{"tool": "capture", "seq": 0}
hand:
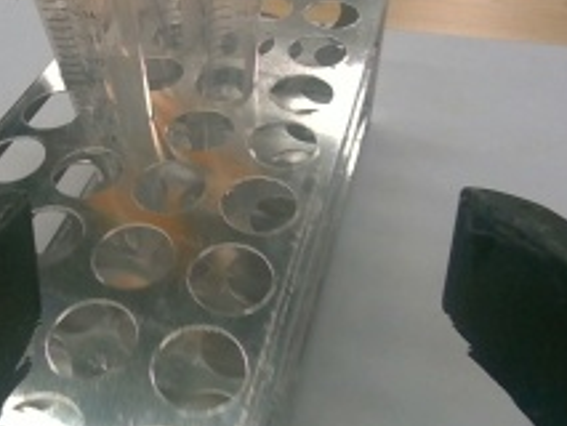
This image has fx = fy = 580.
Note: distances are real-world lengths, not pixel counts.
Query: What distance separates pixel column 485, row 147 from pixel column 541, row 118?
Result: 36 mm
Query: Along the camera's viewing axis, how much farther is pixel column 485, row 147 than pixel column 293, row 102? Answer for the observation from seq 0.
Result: 103 mm
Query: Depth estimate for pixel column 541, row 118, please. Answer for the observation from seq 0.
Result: 290 mm
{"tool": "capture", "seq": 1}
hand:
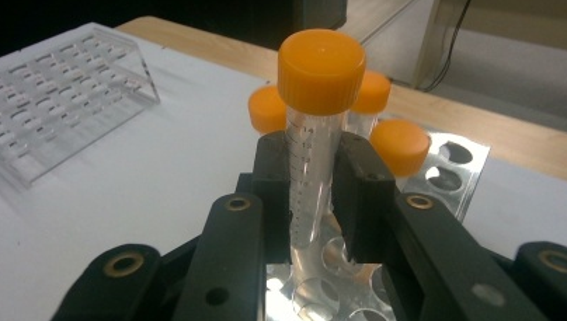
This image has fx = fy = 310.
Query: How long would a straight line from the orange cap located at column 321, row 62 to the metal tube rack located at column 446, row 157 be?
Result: 144 mm
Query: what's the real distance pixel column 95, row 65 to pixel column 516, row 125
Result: 437 mm
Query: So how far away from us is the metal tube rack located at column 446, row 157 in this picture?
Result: 175 mm
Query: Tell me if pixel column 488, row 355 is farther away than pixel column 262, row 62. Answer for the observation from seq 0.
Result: no
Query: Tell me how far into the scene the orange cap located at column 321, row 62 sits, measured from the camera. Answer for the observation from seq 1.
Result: 63 mm
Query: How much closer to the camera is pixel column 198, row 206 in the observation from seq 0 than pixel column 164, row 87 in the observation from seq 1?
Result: 241 mm
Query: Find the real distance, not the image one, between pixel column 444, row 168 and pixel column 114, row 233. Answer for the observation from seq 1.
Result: 240 mm
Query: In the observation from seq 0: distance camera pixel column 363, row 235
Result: 237 mm
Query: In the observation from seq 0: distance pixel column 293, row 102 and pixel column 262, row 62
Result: 23 mm
